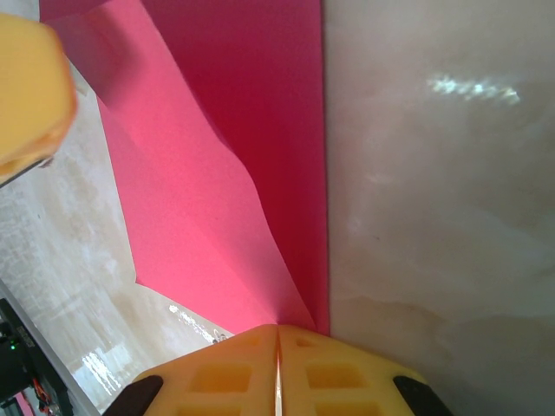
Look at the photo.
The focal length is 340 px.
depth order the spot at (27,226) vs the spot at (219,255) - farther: the spot at (27,226)
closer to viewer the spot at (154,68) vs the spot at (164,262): the spot at (154,68)
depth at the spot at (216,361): 70 mm
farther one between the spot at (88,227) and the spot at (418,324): the spot at (88,227)
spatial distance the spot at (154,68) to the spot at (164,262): 66 mm
